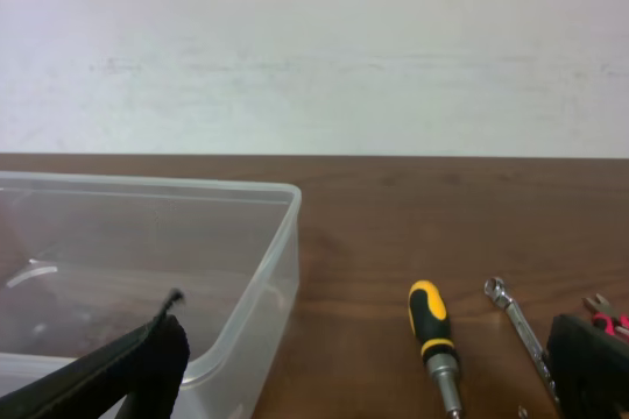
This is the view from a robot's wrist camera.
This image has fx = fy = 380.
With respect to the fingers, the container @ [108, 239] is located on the left.
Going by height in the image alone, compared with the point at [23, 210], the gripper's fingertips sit lower.
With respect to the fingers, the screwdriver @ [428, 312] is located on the right.
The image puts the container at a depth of 33.4 centimeters.
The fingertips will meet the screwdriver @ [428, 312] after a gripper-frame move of 4.8 centimeters to the right, 12.0 centimeters down and 15.7 centimeters forward.
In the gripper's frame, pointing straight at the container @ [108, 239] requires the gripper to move down.
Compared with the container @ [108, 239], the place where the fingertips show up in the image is lower.
